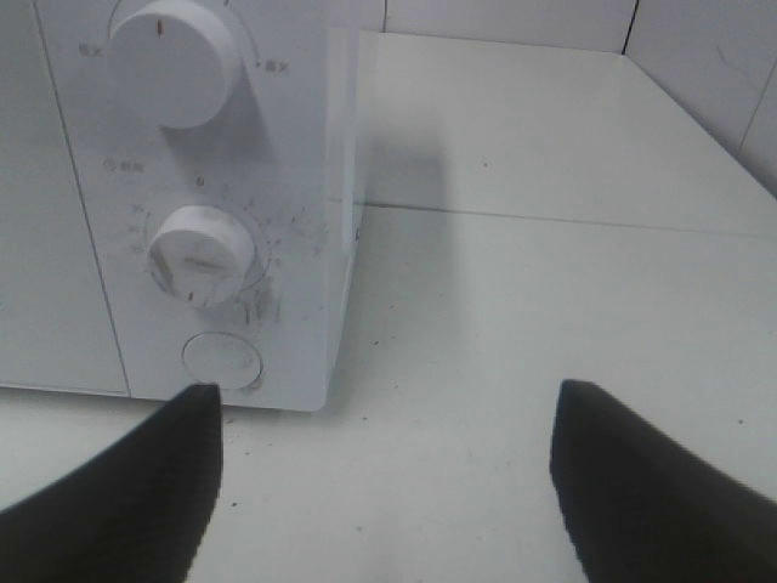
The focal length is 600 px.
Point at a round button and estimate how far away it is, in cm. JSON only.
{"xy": [222, 358], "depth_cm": 27.5}
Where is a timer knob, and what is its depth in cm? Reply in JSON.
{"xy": [200, 252], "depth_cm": 22.5}
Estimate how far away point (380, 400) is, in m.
0.325
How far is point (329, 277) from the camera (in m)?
0.259
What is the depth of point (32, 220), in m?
0.242
